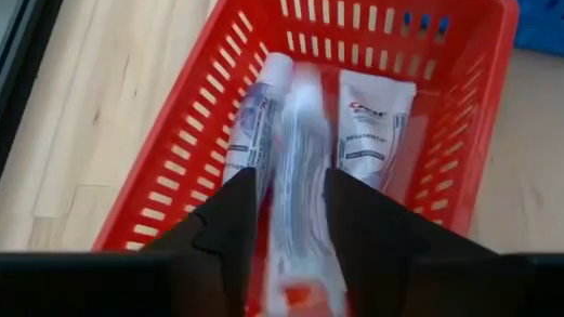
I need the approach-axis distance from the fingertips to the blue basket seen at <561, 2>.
roughly 3.5 cm
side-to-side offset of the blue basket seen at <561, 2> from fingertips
9.7 cm to the right
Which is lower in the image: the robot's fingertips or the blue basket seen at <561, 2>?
the robot's fingertips
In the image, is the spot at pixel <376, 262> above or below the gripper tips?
below
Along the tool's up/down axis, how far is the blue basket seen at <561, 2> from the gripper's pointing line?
5.4 cm up
